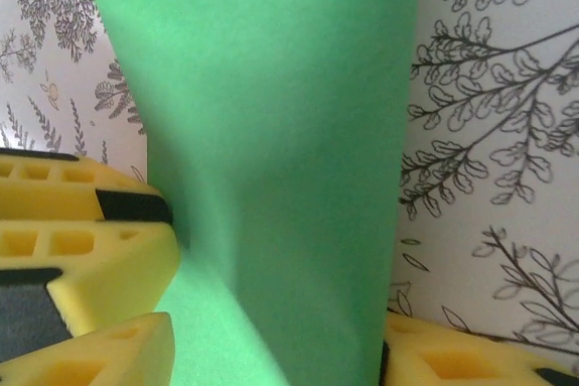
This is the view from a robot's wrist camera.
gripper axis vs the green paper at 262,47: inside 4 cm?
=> no
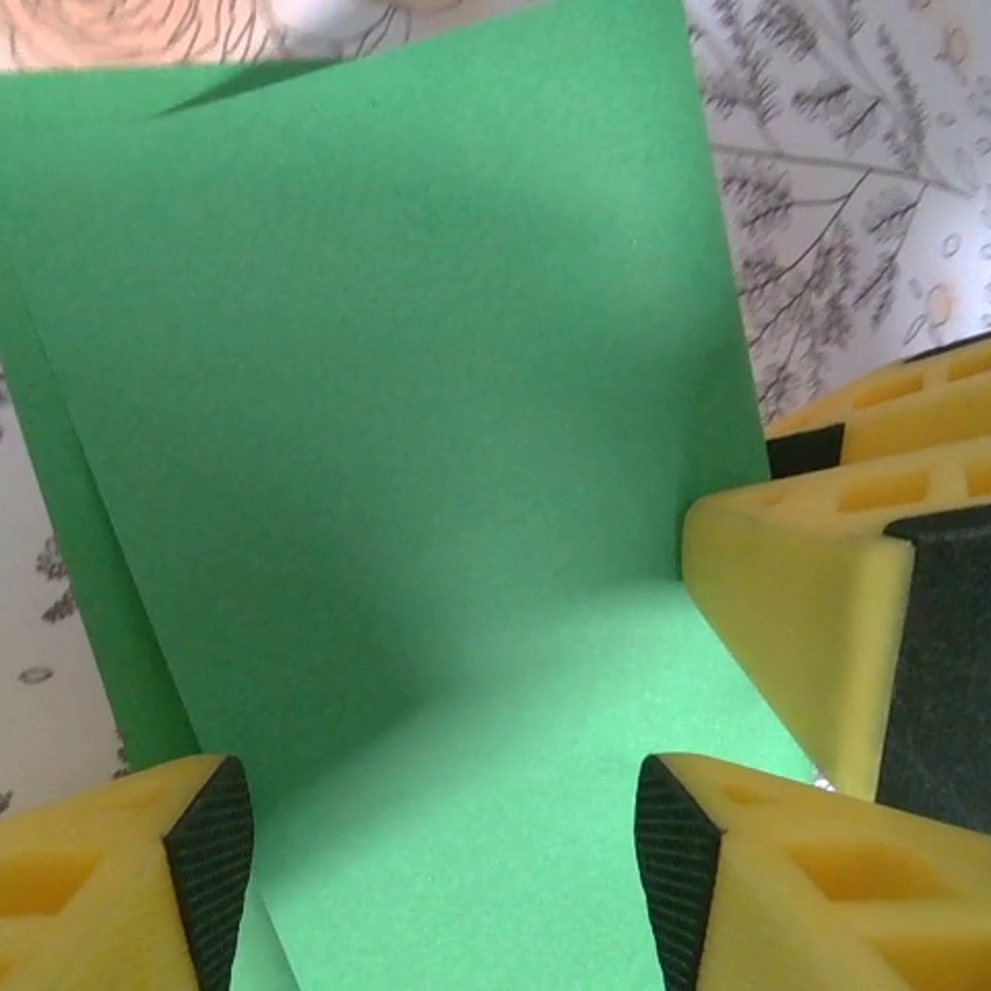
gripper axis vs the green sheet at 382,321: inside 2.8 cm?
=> no
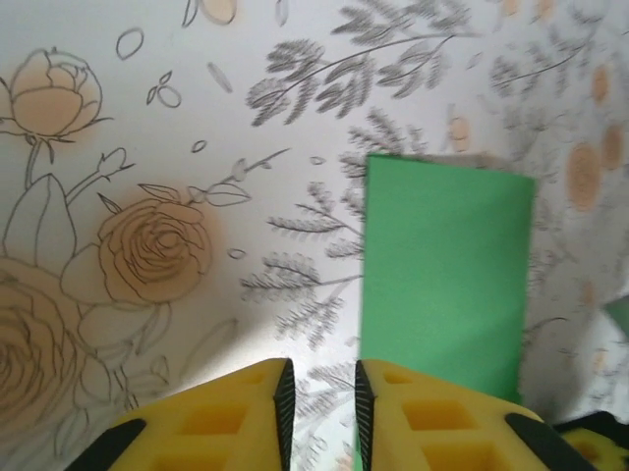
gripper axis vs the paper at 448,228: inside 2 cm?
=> no
